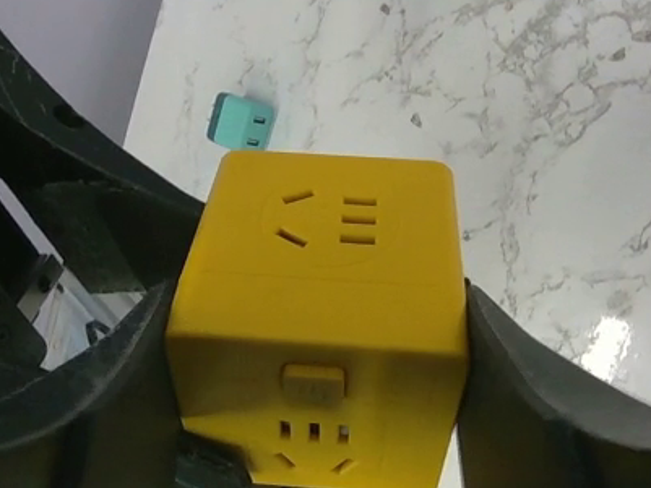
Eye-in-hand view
Depth reading at the point at (620,200)? Use a full sentence.
The camera is separated from the point at (620,200) by 32 cm.
Could you estimate how far the point at (445,378) is from the camera? Use a full sentence.
Measured from the camera, the point at (445,378) is 12 cm away.
Checking: how far is the point at (611,180) from my camera right now? Tell me briefly.
The point at (611,180) is at a depth of 32 cm.
What depth would a depth sensor at the camera report for the point at (569,154)? Tell me briefly.
The scene depth at the point at (569,154) is 33 cm.
If I'm looking through this camera, how far away is the point at (317,274)? Use a full sentence.
Looking through the camera, the point at (317,274) is about 13 cm away.
Depth estimate for the point at (559,77), please. Use a full sentence.
The camera is separated from the point at (559,77) by 34 cm.
From where this photo was taken, how far away is the point at (510,386)? Tell me briefly.
The depth of the point at (510,386) is 9 cm.
